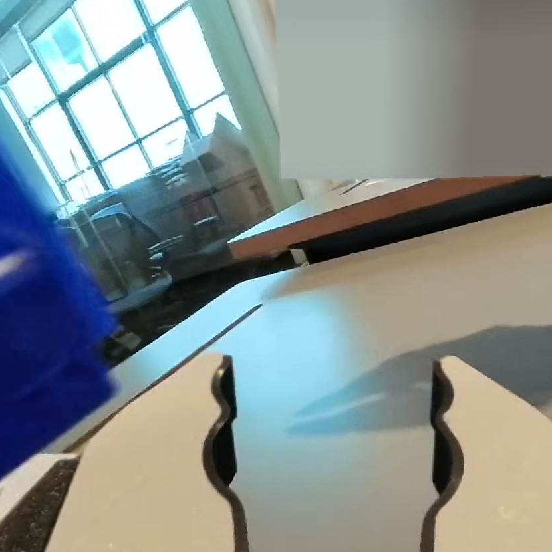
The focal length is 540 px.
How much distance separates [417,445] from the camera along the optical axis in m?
0.288

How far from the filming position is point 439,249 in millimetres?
665

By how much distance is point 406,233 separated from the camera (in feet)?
2.720

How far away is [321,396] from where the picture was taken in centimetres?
40.4

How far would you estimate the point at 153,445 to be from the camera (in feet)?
0.302

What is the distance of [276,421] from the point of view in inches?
15.54

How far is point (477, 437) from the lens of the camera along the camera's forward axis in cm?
8.8

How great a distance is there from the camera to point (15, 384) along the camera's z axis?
0.134 meters

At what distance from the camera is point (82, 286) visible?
0.269 metres
